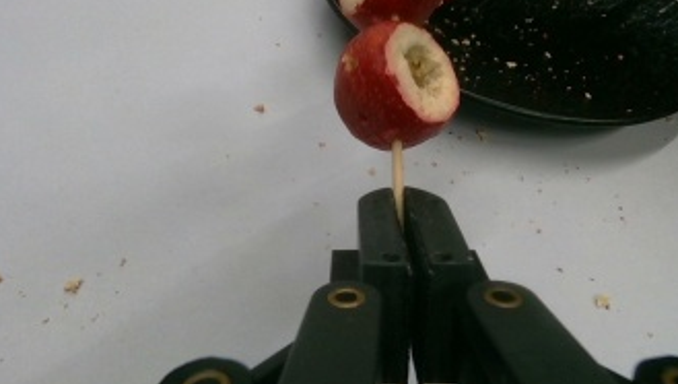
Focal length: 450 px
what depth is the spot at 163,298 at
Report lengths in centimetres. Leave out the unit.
14

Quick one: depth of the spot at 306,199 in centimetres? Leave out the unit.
17

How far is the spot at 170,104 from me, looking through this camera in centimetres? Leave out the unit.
19

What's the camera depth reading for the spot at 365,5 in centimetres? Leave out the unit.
10

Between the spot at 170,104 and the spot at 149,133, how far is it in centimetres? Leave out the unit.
2

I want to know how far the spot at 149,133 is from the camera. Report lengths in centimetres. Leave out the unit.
18

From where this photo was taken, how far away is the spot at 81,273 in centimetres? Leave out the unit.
14

